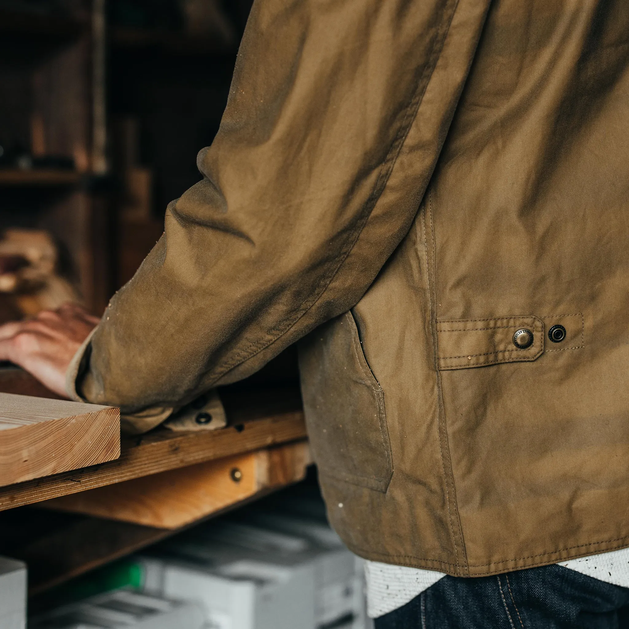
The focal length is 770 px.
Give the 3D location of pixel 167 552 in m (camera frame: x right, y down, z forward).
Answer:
(-0.22, 0.36, 1.17)

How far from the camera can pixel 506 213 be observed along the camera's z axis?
2.33 ft

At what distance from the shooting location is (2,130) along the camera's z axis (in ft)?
7.46

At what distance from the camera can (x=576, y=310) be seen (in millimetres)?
744

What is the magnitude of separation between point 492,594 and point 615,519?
0.14m

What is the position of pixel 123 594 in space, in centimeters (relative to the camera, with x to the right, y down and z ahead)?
(-27, 39, 107)

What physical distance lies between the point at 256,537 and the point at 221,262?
27.5 inches

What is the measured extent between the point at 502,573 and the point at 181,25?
2.19 metres

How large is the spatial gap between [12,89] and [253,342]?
1.89m

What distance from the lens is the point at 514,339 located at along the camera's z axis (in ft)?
2.39

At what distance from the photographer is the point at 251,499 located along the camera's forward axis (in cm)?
100

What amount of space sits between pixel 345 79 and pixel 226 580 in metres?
0.70

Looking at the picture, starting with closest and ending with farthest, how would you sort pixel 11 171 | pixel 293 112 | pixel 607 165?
pixel 293 112 → pixel 607 165 → pixel 11 171

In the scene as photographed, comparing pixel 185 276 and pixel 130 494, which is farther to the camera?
pixel 130 494

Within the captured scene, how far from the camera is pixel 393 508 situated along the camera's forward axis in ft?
2.52

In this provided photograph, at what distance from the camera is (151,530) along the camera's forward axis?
998 millimetres

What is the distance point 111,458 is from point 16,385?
29cm

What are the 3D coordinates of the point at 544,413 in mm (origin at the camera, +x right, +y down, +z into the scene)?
(222, 96, 743)

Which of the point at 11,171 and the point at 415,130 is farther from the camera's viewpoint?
the point at 11,171

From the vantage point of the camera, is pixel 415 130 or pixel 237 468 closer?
pixel 415 130

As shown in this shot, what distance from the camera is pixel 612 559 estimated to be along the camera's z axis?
751 millimetres

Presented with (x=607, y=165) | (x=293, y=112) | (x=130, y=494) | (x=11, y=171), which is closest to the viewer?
(x=293, y=112)

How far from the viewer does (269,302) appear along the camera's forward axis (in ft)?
2.30
